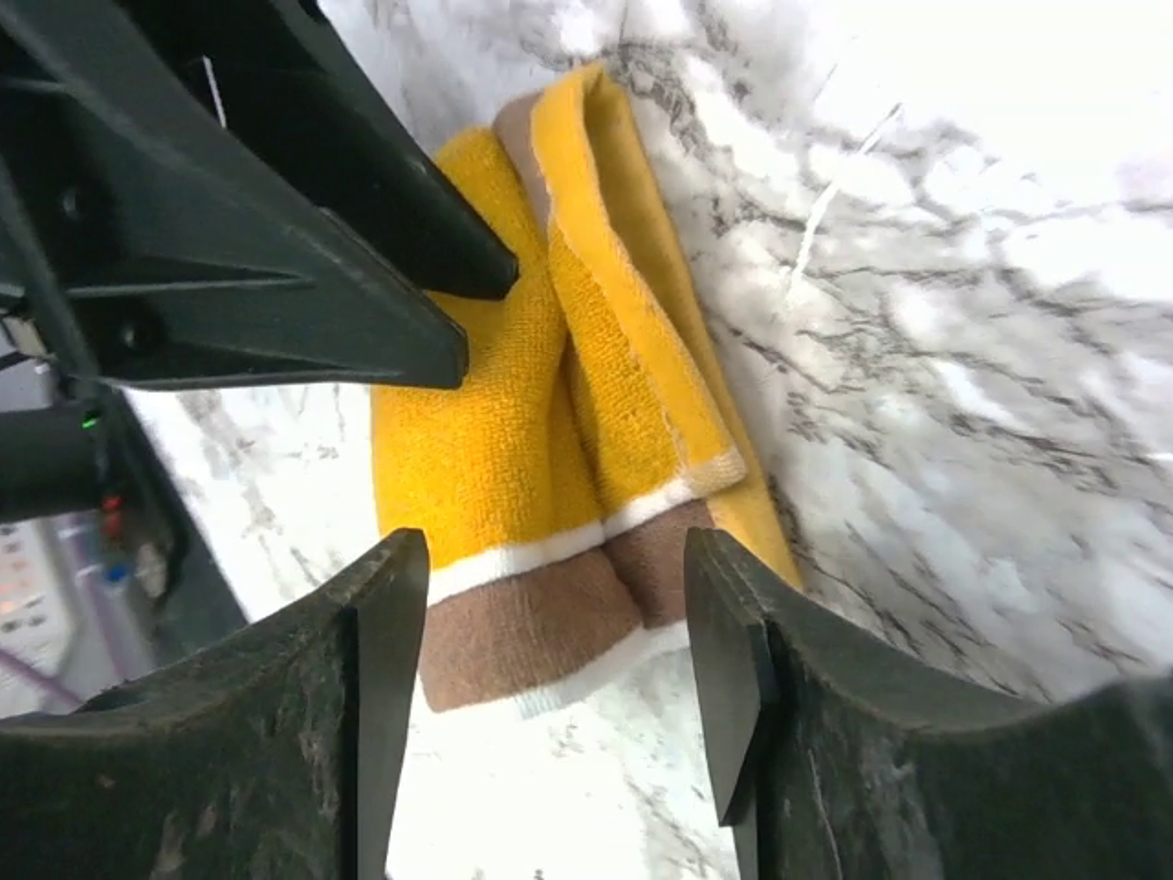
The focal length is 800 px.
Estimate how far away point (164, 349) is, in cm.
17.5
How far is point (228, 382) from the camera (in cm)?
17.4
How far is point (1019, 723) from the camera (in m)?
0.042
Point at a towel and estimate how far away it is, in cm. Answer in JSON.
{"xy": [558, 466], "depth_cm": 18.4}
